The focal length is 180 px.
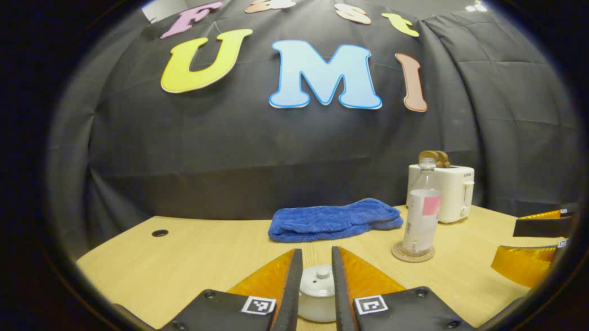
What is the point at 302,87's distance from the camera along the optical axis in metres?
0.54

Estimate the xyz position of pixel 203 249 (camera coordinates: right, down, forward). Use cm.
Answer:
(-22.3, 22.1, 34.4)

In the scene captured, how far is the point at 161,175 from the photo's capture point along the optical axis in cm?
51.2

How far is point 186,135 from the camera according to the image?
0.51 m

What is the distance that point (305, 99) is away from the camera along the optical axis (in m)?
0.54

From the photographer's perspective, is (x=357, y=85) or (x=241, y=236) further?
(x=357, y=85)

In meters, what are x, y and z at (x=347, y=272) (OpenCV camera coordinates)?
(0.031, 0.076, 0.091)

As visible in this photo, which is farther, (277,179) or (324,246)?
(277,179)

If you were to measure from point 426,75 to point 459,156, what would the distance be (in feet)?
1.47

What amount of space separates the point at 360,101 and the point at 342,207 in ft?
1.35

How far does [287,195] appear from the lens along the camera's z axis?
56.5 centimetres

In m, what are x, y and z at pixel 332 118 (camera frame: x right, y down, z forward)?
(0.118, -0.174, 0.555)

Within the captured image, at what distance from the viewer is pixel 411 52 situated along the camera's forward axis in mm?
547

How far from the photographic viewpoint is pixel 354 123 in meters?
0.56

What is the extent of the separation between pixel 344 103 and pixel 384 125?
17.0 cm

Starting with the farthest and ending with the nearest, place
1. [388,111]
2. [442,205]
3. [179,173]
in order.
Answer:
[388,111] > [179,173] > [442,205]

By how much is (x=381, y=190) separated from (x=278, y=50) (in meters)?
0.69

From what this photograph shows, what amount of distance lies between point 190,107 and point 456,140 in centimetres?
107.5

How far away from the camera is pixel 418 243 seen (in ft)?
0.80

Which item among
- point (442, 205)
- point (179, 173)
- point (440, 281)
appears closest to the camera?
point (440, 281)

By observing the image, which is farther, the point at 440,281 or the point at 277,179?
the point at 277,179

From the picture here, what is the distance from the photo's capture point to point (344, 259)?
11.0 cm

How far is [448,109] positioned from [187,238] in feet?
3.70
